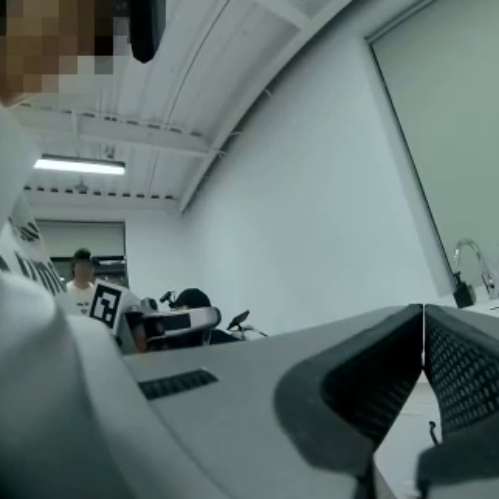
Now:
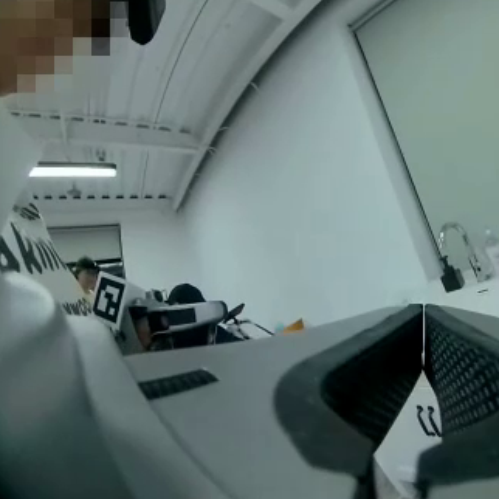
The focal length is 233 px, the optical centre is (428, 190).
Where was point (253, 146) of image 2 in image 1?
[265, 152]
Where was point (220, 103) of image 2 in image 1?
[234, 107]
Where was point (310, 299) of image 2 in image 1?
[316, 308]
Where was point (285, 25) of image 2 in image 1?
[302, 34]
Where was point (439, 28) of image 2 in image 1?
[455, 44]
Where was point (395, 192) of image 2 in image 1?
[409, 206]
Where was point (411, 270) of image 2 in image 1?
[422, 285]
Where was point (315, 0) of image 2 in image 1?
[333, 11]
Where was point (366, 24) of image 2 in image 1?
[383, 36]
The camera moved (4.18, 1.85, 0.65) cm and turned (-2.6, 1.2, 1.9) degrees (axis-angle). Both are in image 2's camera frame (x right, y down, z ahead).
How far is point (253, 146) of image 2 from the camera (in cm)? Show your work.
In image 1: (265, 152)
Lens distortion: too large to triangulate
Depth ≈ 163.1 cm
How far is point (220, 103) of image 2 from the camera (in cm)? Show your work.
In image 1: (234, 107)
Lens distortion: too large to triangulate
Depth ≈ 162.3 cm
